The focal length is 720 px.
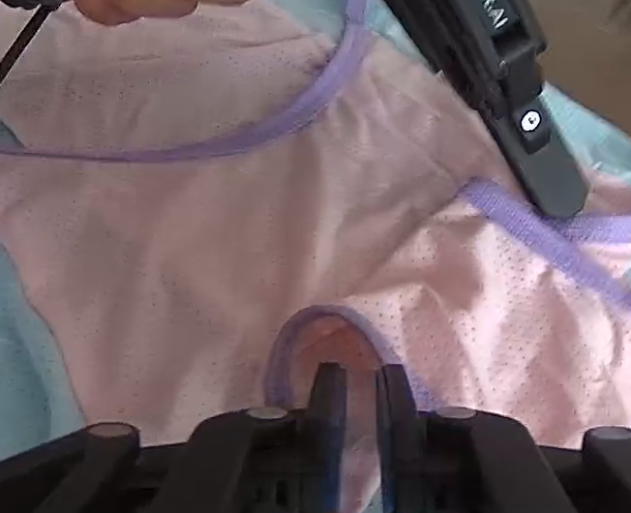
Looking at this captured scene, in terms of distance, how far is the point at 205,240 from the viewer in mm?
221

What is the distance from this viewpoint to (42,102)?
0.865ft

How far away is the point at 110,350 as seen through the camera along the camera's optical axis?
0.604 feet

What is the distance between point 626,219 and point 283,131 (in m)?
0.133

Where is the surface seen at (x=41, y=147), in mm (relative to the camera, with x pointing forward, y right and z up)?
(243, -98, 37)

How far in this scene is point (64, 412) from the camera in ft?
0.545

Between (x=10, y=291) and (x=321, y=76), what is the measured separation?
6.52 inches

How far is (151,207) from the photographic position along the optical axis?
0.748 feet

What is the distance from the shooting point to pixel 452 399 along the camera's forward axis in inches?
7.30

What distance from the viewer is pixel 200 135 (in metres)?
0.264

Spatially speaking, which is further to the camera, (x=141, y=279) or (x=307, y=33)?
(x=307, y=33)

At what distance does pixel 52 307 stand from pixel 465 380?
0.377 feet

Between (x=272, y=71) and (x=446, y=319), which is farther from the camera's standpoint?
(x=272, y=71)

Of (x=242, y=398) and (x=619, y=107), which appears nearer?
(x=242, y=398)

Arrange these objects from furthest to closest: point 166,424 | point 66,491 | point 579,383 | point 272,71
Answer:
1. point 272,71
2. point 579,383
3. point 166,424
4. point 66,491

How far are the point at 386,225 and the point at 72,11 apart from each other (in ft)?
0.650

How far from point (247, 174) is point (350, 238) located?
0.150 ft

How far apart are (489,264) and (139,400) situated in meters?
0.116

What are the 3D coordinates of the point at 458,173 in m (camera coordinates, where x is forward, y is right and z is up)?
(0.267, 0.054, 0.031)

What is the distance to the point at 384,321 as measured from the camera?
0.202m

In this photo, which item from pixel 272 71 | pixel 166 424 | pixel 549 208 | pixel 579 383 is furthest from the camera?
pixel 272 71

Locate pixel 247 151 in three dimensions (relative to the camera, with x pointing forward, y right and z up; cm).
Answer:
(25.9, -2.5, 3.8)

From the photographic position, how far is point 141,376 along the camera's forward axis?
0.180m
